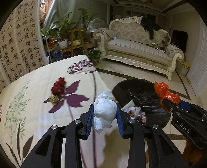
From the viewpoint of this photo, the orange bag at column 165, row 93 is 5.5 in away.
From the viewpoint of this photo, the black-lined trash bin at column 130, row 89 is 15.7 in away.
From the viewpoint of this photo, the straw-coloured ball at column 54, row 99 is 6.9 in away.
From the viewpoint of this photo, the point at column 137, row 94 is 16.0 in away.
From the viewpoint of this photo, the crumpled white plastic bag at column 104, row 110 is 3.6 in away.
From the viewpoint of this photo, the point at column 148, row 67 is 53.2 in away.
